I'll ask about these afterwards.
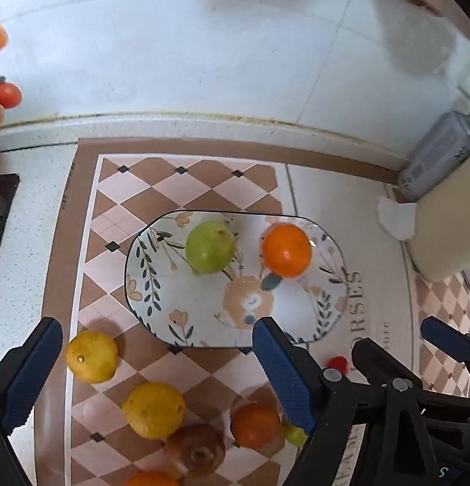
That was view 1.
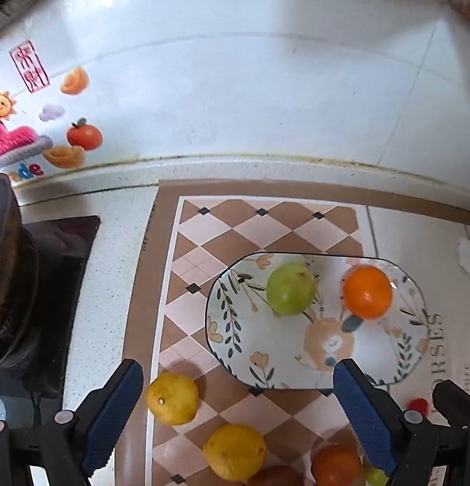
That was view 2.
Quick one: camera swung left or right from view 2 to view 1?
Right.
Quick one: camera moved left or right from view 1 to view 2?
Left.
